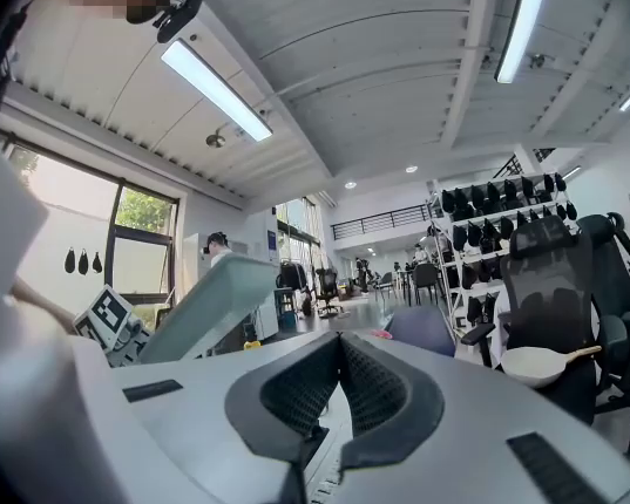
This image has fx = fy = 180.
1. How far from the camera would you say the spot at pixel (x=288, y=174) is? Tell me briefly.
Approximately 9.6 ft.
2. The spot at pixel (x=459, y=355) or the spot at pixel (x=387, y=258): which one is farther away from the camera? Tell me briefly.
The spot at pixel (x=387, y=258) is farther.
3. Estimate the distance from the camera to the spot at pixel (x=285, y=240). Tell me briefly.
About 15.4 ft.
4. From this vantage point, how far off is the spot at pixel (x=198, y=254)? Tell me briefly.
It's about 6.8 ft away.
